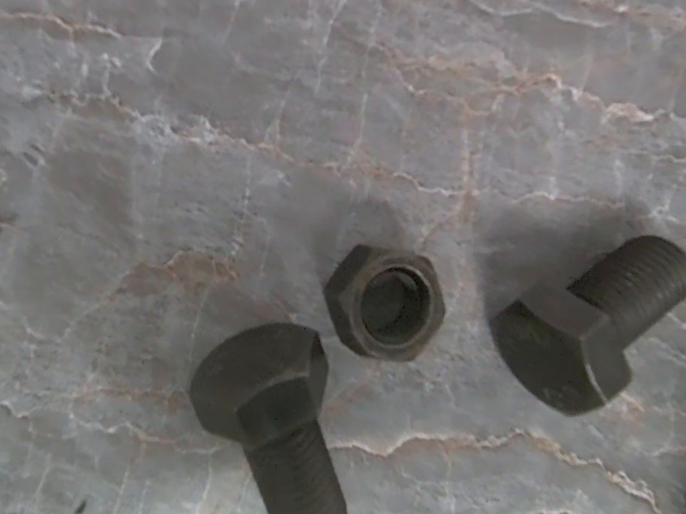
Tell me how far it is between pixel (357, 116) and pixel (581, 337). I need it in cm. About 5.9 cm.
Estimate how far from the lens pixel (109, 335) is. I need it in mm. About 110 mm.
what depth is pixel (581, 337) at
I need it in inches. About 4.7 in.
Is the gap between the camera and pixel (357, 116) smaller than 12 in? Yep.
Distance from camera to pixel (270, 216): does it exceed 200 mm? Nope.
